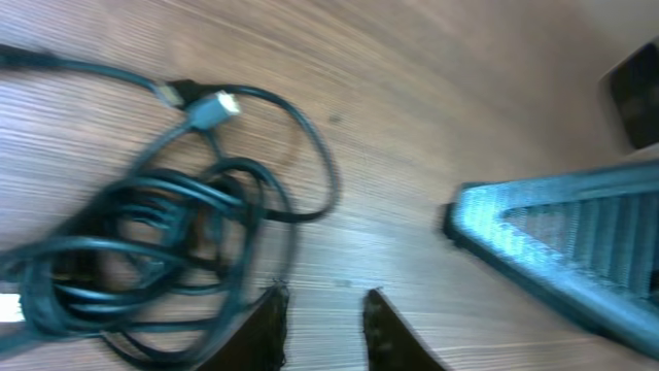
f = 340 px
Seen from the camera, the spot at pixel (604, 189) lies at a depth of 10.3 cm.
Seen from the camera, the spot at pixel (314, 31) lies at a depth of 26.0 cm.
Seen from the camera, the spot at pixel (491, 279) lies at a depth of 38.1 cm.
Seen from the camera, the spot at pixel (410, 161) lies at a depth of 31.5 cm.
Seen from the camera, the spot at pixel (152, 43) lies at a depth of 19.9 cm.
